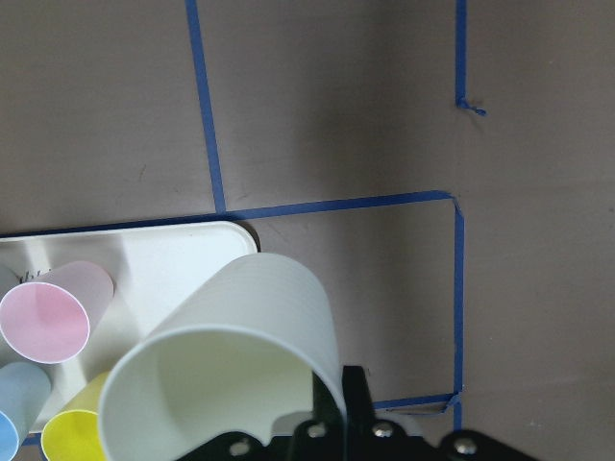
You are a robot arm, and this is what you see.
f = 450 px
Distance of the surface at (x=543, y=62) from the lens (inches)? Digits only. 17.3
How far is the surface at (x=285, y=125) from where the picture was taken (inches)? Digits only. 17.3
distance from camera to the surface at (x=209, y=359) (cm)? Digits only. 19.5
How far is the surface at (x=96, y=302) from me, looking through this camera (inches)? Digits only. 15.7
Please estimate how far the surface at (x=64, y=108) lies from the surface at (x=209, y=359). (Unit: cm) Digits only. 34.3
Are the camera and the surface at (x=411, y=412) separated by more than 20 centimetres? Yes.
